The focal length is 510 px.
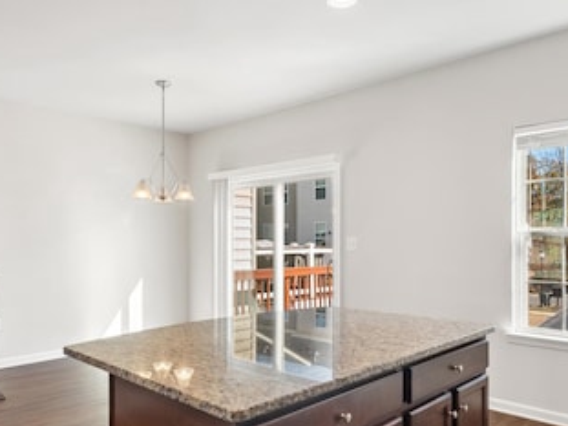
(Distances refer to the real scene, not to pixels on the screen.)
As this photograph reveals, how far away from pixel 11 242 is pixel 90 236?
810 millimetres

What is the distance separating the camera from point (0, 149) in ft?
16.0

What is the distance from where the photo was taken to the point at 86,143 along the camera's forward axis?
18.0 feet

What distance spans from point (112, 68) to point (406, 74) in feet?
7.77

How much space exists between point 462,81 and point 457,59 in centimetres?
17

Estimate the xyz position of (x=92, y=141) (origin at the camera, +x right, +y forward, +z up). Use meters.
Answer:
(-2.09, 5.54, 0.77)

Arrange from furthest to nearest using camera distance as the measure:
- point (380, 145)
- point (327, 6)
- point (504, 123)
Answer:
1. point (380, 145)
2. point (504, 123)
3. point (327, 6)

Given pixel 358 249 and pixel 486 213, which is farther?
pixel 358 249

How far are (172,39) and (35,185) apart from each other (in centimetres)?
252

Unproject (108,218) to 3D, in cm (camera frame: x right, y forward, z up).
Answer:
(-197, 566, -7)

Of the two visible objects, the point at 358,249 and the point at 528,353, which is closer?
the point at 528,353

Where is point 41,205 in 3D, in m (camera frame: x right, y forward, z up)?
(-2.48, 5.12, 0.07)

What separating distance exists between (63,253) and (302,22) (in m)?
3.52

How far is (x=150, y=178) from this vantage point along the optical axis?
609cm

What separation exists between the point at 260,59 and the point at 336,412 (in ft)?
9.94

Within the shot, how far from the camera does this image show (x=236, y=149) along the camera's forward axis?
5881mm

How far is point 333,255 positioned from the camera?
483 cm

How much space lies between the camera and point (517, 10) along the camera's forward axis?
10.4 feet

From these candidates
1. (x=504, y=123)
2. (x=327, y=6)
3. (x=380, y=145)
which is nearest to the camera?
(x=327, y=6)

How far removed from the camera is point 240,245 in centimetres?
600

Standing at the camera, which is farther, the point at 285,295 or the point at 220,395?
the point at 285,295

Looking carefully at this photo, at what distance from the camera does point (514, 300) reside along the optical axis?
11.9ft

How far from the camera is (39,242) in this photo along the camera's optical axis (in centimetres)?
509
